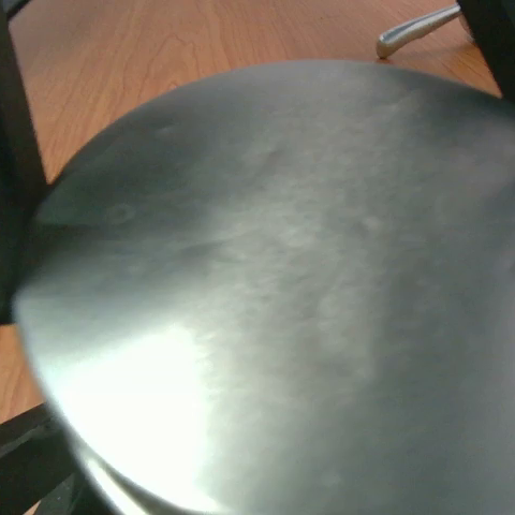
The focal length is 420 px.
(1) Cutting a strip off one side of this photo to lose the round metal lid at [324, 289] but keep the shiny curved handle at [422, 26], which side should I cut, left or right?
A. right
B. left
Solution: B
(2) If y coordinates were measured upward from the bottom edge of the photo, which of the round metal lid at [324, 289] or the shiny curved handle at [422, 26] would have the larger y?
A. the round metal lid
B. the shiny curved handle
Solution: B
(3) Suppose the picture is reflected across a vertical line. Would the shiny curved handle at [422, 26] then sit to the left or right of the round metal lid at [324, 289]?
A. right
B. left
Solution: B
